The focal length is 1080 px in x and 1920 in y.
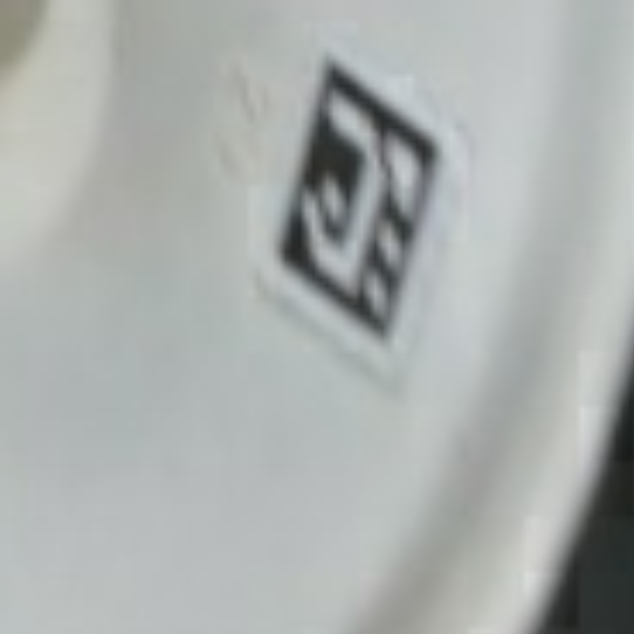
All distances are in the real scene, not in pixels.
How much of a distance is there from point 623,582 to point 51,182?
0.361ft

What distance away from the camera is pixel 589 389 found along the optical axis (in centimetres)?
18.8

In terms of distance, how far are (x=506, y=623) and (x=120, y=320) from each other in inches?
2.85

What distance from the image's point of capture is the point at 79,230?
17.3cm

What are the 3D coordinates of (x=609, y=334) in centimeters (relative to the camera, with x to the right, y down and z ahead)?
(4.7, 0.2, 18.7)

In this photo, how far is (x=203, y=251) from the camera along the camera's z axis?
176mm

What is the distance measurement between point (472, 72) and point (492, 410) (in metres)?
0.032

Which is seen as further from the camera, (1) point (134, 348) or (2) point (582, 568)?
(2) point (582, 568)

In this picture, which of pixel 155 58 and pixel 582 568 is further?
pixel 582 568

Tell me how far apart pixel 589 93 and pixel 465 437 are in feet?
0.120

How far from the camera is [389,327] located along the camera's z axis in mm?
182

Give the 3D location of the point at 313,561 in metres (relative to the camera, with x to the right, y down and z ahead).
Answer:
(-0.001, 0.024, 0.188)

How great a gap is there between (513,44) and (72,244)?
71 mm

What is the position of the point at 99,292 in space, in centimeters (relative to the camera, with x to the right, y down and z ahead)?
(-3.5, -0.2, 17.6)

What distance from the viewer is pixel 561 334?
0.609ft

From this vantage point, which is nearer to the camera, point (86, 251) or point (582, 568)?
point (86, 251)

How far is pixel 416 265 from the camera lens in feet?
0.593

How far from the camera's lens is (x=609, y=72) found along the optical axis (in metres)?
0.176

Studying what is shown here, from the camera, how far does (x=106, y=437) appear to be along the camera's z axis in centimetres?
18.0

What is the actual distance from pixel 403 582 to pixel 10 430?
0.226 ft

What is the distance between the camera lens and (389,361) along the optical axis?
183 mm
